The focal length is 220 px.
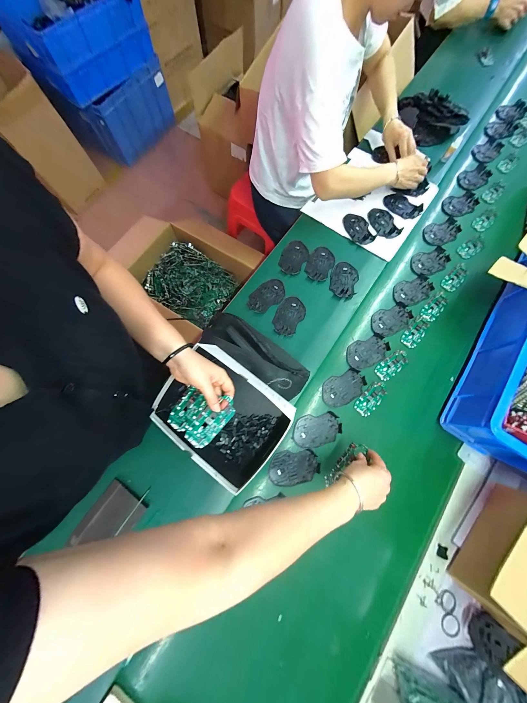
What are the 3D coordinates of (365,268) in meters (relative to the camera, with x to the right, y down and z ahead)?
(0.296, -0.240, 0.649)

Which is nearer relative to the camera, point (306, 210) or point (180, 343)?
point (180, 343)

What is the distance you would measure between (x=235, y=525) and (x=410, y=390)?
511 mm

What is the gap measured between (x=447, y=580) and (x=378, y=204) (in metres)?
0.968

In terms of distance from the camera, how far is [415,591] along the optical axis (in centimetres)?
45.4

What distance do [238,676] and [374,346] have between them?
2.638ft

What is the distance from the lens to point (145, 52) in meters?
1.362

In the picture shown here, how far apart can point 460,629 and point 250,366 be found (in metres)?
0.668

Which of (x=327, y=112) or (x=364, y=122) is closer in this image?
(x=327, y=112)

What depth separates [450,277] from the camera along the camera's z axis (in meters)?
0.643

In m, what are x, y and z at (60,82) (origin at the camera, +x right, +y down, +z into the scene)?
(-1.116, -1.478, 1.237)

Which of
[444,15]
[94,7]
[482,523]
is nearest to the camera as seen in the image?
[482,523]

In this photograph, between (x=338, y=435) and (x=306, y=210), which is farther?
(x=306, y=210)

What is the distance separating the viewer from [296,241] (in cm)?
67.9

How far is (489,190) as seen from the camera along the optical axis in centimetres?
70.8

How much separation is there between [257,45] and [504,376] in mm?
2612

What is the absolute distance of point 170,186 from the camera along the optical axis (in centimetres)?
185.5

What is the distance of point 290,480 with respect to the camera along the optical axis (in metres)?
0.507

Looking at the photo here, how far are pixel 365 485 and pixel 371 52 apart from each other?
1.138 m

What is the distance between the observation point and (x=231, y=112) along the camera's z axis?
44.57 inches

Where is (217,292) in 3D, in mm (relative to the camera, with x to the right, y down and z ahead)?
(-232, -295, 1132)

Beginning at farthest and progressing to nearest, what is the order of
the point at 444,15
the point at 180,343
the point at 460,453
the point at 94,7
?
the point at 94,7 → the point at 444,15 → the point at 460,453 → the point at 180,343

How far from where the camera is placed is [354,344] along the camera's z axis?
598 millimetres
